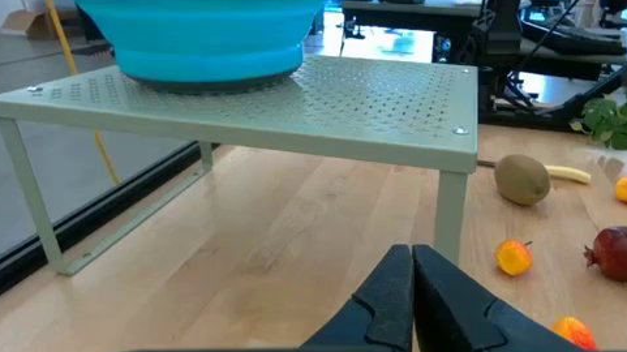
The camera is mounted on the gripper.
[request] To tow the kiwi further from the centre of the photo, which side of it should the rope be tied to, right or left?
[reply] Right.
[request] If the gripper shifted slightly left, as seen from its camera, would its distance to the kiwi become larger or smaller?
[reply] Larger.
